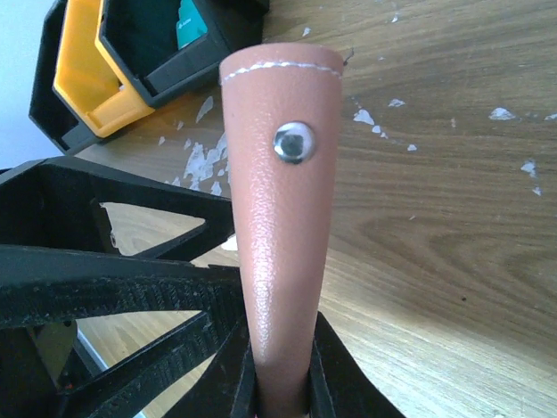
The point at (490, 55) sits 0.15 meters from the camera.
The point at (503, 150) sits 0.14 meters from the camera.
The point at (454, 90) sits 0.16 meters from the camera.
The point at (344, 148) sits 0.20 meters from the camera.
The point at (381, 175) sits 0.18 meters from the camera.
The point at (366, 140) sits 0.19 meters from the camera.
